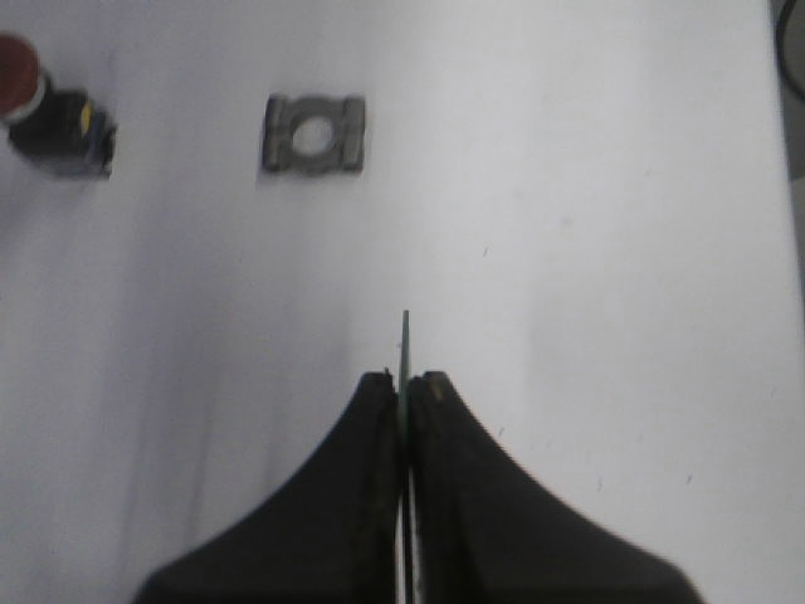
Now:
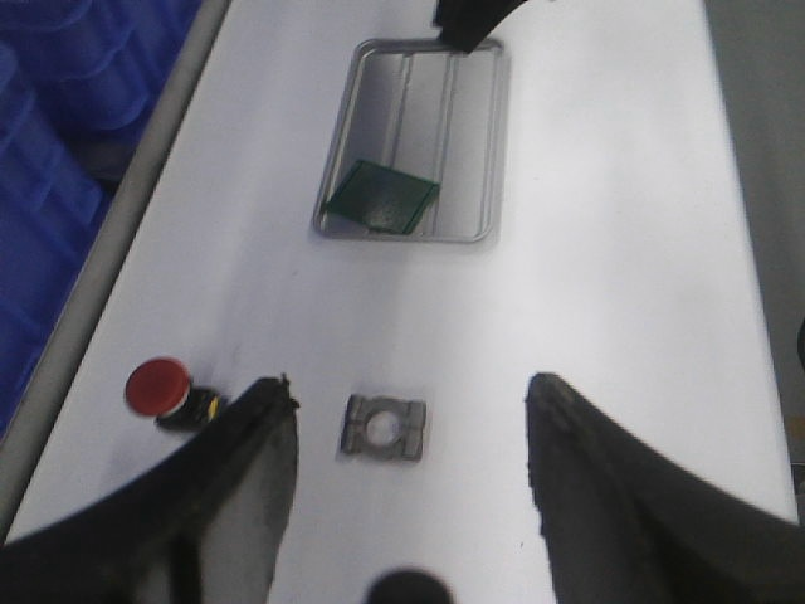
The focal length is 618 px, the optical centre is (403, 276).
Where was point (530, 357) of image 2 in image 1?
[489, 41]
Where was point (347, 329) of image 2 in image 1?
[255, 23]
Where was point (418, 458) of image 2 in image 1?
[359, 167]
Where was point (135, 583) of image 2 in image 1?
on the gripper
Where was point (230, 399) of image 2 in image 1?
[112, 115]
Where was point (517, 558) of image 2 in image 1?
[482, 261]
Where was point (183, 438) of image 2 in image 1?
[58, 173]
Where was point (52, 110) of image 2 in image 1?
out of view
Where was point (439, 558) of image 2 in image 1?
[393, 271]
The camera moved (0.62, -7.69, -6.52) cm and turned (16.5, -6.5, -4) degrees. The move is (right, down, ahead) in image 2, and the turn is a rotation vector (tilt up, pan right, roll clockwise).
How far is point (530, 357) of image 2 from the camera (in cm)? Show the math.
Match in image 1: (489, 41)
Lens distortion: small
Without the rotation = (489, 41) rotated by (-16.5, 6.5, 4) degrees = (564, 235)
Shift in y = 235 - 357 = -122 px
Pixels from centre = 235 - 276 = -41 px
Depth = (focal length * move down - pixels from centre * move ahead) / shift = (618 * (-7.69) - (-41) * (-6.52)) / (-122) = (-4752.42 - 267.32) / (-122) = -5019.74 / (-122) = 41.1 cm
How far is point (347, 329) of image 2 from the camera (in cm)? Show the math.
Match in image 1: (255, 23)
Lens distortion: small
Without the rotation = (255, 23) rotated by (-16.5, 6.5, 4) degrees = (346, 210)
Shift in y = 210 - 329 = -119 px
Pixels from centre = 210 - 276 = -66 px
Depth = (focal length * move down - pixels from centre * move ahead) / shift = (618 * (-7.69) - (-66) * (-6.52)) / (-119) = (-4752.42 - 430.32) / (-119) = -5182.74 / (-119) = 43.6 cm
